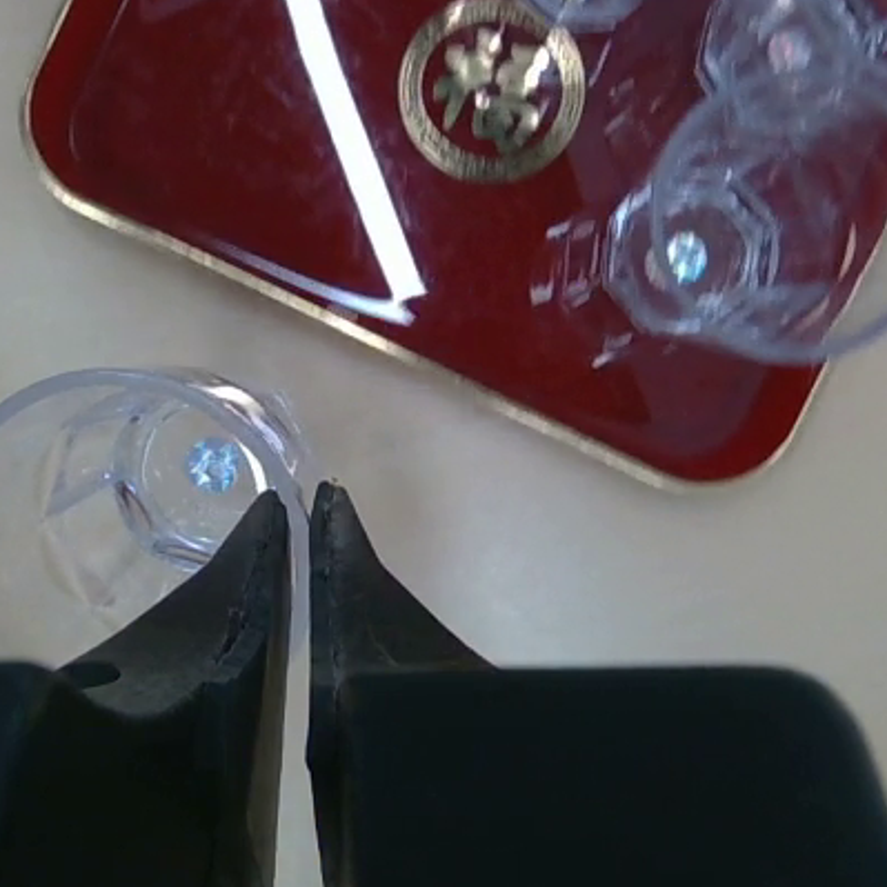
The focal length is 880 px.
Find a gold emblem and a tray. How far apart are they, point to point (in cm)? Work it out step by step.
Gold emblem: at (492, 78), depth ≈ 25.9 cm
Tray: at (238, 98), depth ≈ 26.1 cm
Offset in the image plane ≈ 7.5 cm
Depth offset = 26.1 − 25.9 = 0.2 cm
Distance = √(offset in the image plane² + depth offset²) = √(7.5² + 0.2²) = 7.5 cm
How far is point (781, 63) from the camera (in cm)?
23.7
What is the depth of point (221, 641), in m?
0.083
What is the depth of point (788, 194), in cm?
24.2
